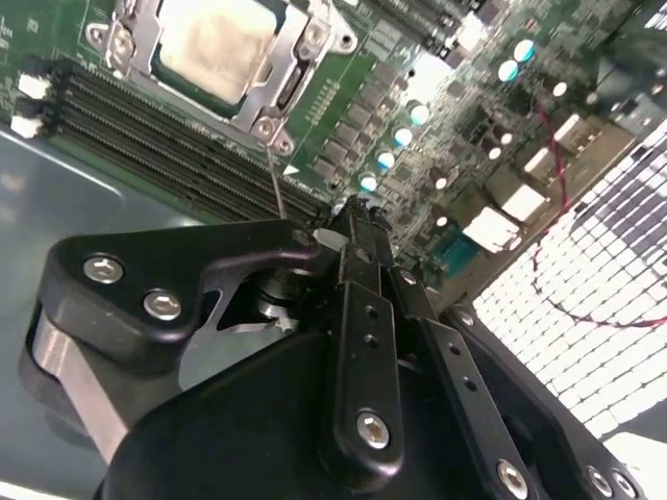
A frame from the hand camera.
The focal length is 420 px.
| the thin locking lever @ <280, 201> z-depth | 8.5 in |
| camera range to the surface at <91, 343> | 2.6 in |
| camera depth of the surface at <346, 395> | 2.6 in |
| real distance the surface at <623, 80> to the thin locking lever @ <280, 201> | 6.4 in |
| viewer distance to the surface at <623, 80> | 6.8 in |
